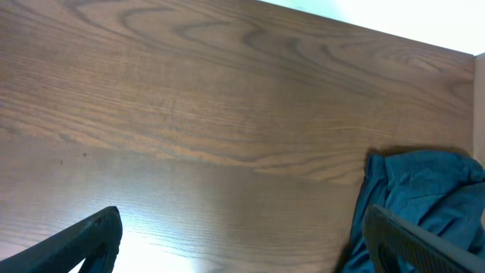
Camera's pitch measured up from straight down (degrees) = 12
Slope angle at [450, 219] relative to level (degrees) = 19
